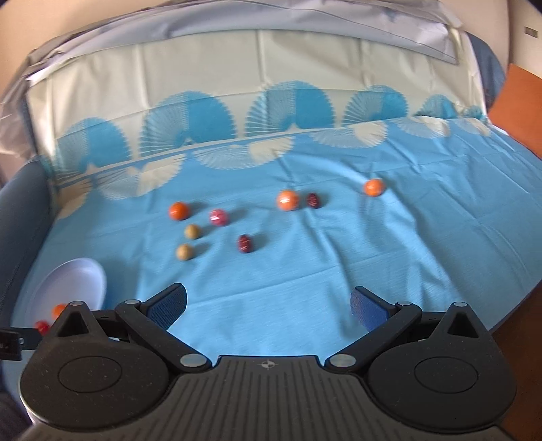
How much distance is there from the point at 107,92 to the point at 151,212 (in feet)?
1.261

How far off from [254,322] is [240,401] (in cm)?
27.6

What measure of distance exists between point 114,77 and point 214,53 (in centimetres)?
28.1

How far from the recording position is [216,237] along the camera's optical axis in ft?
1.402

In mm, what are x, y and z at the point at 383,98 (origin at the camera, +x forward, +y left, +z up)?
(689, -369, 418)

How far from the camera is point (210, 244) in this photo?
1.370 feet

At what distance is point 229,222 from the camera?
0.451 m

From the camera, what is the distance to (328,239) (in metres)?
0.397

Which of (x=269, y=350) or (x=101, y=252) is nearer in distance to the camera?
(x=269, y=350)

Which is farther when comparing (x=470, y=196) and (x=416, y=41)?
(x=416, y=41)

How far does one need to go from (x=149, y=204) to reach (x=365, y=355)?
55.1 cm

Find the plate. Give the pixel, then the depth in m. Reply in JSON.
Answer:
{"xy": [88, 275], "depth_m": 0.365}

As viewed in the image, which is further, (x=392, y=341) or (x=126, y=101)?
(x=126, y=101)

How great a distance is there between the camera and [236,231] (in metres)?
0.434

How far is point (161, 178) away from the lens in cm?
59.1

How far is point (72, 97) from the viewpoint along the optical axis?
479 millimetres

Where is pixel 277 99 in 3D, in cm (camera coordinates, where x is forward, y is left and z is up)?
(64.4, -2.4, 35.5)

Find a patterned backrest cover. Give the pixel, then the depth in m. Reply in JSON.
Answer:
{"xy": [271, 112], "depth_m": 0.659}

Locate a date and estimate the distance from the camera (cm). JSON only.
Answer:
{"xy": [244, 243], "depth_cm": 39.4}

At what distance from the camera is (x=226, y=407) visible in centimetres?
4.2
